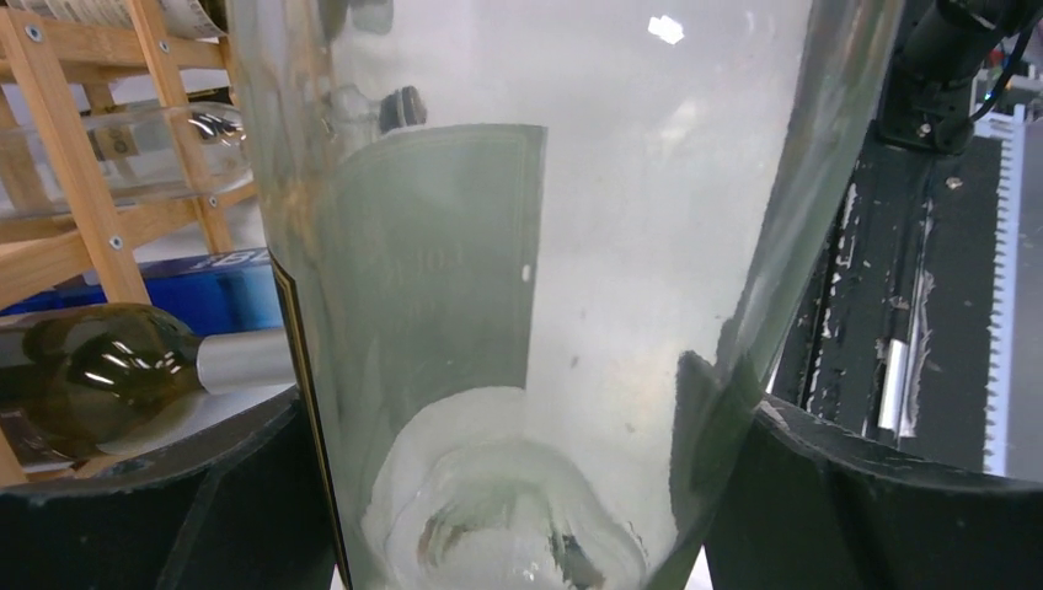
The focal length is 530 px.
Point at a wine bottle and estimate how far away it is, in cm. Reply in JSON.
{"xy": [110, 369], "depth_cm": 24.1}
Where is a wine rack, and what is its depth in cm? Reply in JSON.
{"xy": [59, 54], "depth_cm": 28.0}
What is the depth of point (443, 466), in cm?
7.8
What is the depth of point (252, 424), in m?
0.093
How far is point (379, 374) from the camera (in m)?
0.076
